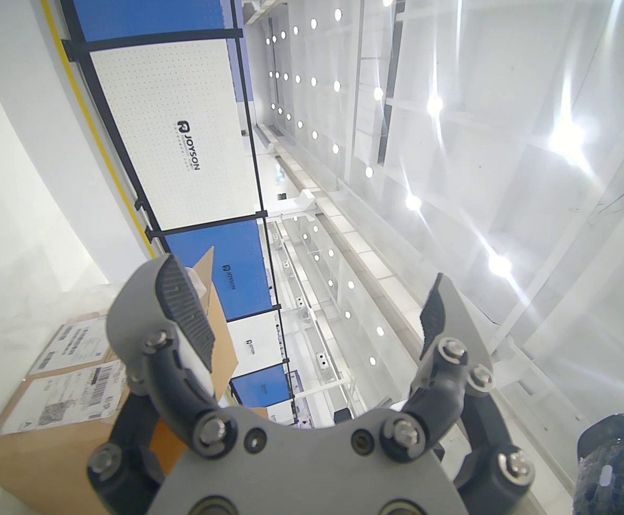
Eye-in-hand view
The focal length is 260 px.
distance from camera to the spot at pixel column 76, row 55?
154 cm
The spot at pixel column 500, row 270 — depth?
437 cm
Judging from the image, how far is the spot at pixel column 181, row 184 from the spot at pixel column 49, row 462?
241 cm
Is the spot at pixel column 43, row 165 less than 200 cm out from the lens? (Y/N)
Y
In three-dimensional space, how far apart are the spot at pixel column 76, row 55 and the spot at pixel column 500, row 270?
583 cm
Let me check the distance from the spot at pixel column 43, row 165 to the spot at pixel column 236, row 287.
216 cm
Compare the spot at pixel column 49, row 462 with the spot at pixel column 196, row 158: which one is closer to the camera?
the spot at pixel column 49, row 462
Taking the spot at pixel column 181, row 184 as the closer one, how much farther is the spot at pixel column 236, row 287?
88 cm
